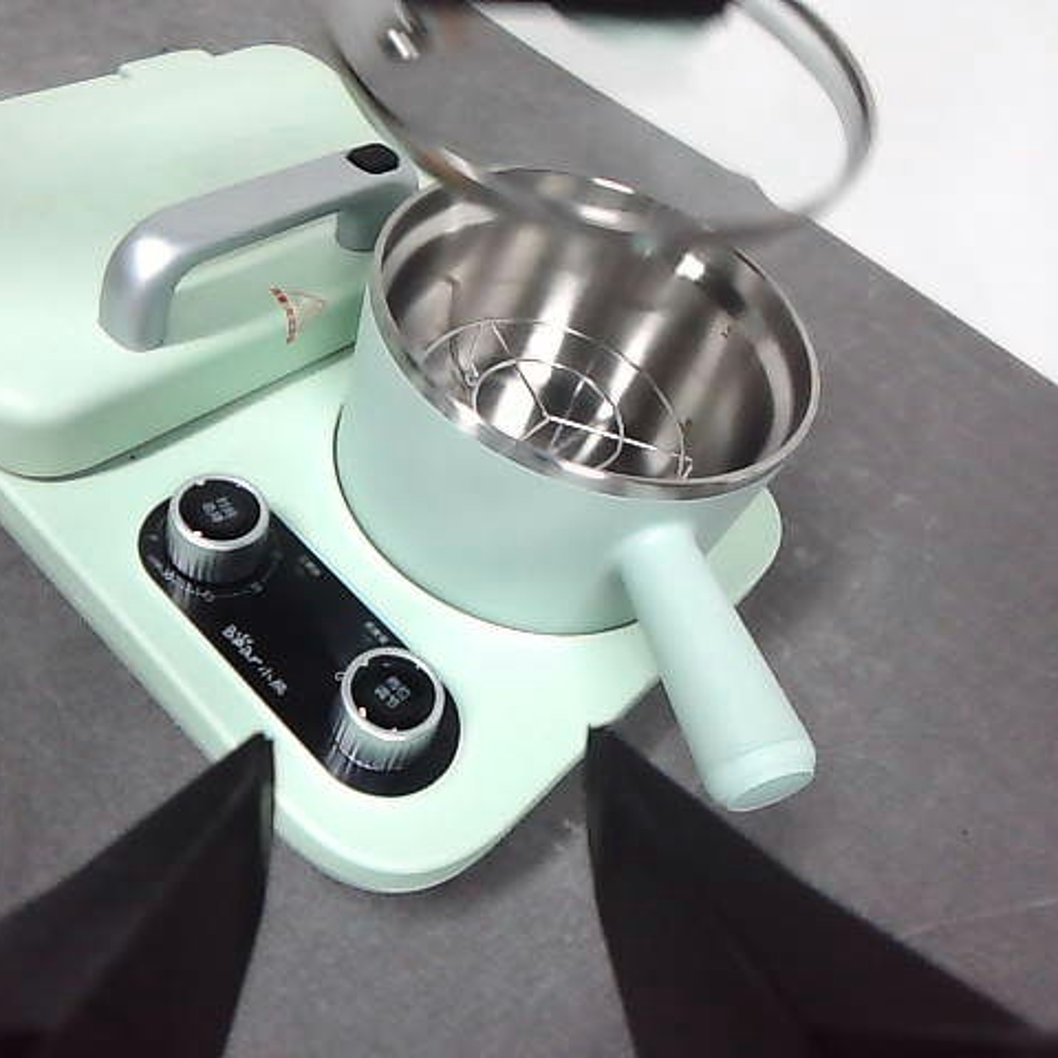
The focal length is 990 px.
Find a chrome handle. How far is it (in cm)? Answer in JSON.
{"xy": [358, 186], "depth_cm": 37.0}
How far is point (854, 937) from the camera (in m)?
0.076
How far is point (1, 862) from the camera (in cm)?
32.3
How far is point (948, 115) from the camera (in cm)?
62.6
